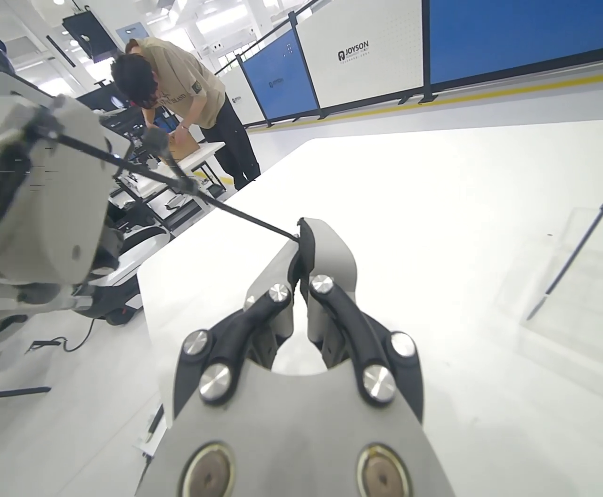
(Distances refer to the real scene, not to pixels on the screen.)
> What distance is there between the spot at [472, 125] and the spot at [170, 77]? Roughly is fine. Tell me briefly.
My estimate is 1928 mm.
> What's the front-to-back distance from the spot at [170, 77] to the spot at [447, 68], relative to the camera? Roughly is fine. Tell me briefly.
Close to 662 mm.
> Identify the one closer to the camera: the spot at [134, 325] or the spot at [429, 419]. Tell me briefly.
Looks like the spot at [429, 419].
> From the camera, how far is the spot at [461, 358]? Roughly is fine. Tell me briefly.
I'd estimate 160 mm.
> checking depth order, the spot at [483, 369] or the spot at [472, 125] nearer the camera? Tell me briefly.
Looks like the spot at [483, 369].
